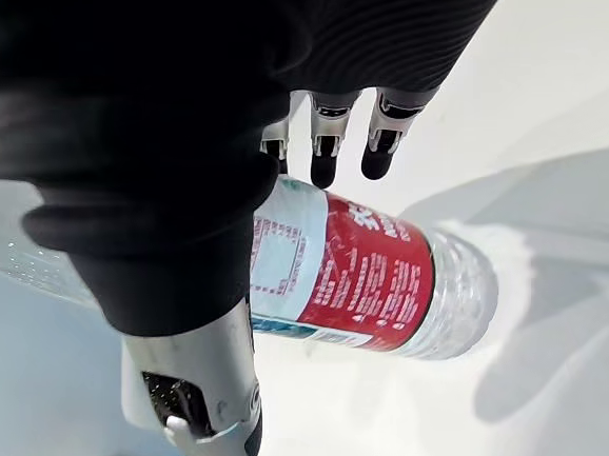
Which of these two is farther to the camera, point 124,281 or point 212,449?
point 212,449

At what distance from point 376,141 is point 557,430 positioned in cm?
16.7

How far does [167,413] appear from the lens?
0.255 feet

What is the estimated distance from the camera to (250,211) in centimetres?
6.7

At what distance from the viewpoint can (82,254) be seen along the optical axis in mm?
59

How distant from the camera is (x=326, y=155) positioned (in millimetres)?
184

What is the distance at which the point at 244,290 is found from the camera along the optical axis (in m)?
0.080

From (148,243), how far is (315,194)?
6.5 cm

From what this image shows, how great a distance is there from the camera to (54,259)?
8.2 centimetres

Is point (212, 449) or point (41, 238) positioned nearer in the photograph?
point (41, 238)

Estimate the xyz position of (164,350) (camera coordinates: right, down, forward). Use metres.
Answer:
(-0.032, 0.028, 0.070)

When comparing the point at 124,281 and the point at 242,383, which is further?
the point at 242,383

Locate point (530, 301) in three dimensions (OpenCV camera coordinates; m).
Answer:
(0.124, 0.041, 0.181)

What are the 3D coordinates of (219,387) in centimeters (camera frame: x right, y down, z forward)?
(-2.1, 4.0, 7.8)

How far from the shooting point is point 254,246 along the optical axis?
0.334 ft

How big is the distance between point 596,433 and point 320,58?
20.1 cm

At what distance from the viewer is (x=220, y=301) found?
0.069 m

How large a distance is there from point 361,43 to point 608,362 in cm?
18.6

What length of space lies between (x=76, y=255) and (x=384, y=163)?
13.8 cm

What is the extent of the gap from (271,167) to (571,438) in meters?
0.195

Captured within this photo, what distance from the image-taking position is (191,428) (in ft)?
0.258
